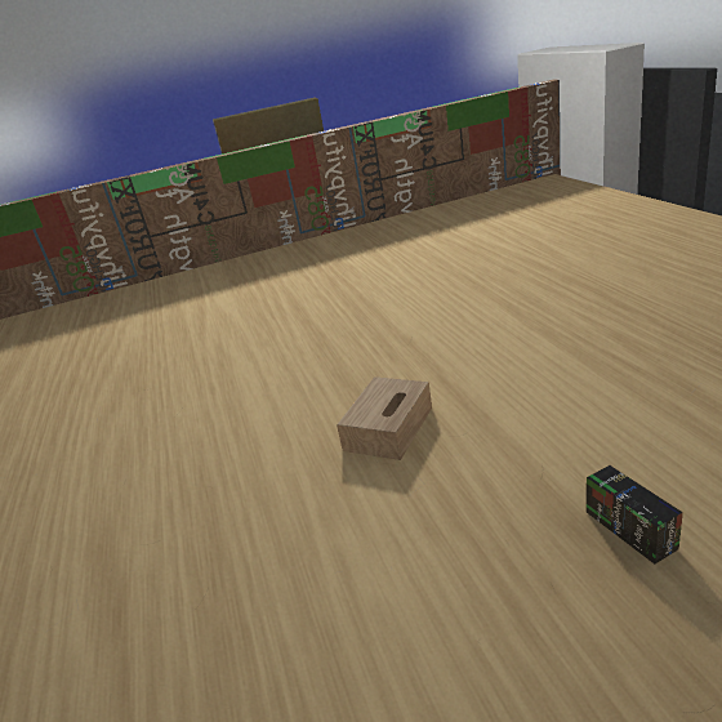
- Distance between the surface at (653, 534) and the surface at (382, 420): 208 millimeters
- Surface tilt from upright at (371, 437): 0°
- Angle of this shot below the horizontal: 28°
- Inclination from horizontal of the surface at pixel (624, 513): 89°
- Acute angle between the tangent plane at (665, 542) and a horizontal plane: 90°
